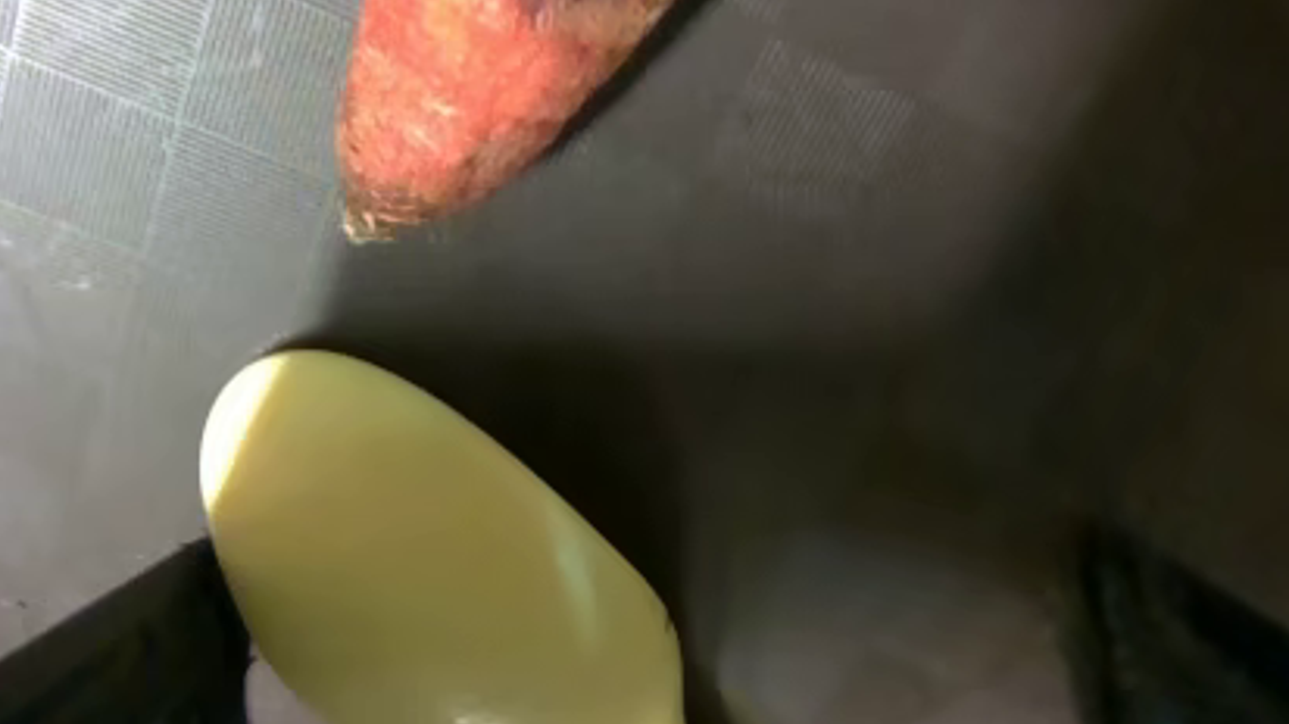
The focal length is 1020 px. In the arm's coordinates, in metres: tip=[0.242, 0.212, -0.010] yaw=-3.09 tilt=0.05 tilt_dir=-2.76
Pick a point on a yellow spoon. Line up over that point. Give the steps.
Yellow spoon: pixel (463, 628)
Where the gripper would land: (634, 620)
Offset right in the image ≈ -0.014 m
Offset up in the image ≈ 0.010 m
Image right, in the arm's axes = (cos(yaw), sin(yaw)) = (cos(-3.09), sin(-3.09)) = (-0.999, -0.052)
Image up, in the arm's axes = (-sin(yaw), cos(yaw)) = (0.052, -0.999)
Move = offset right * image right + offset up * image up = -0.014 * (-0.999, -0.052) + 0.010 * (0.052, -0.999) = (0.015, -0.009) m
Goal = tip + move = (0.242, 0.212) + (0.015, -0.009) = (0.257, 0.203) m
Distance to move = sqrt(0.015^2 + (-0.009)^2) = 0.017 m
Lined up to begin with (within 0.02 m)? 0.017 < 0.02, so yes
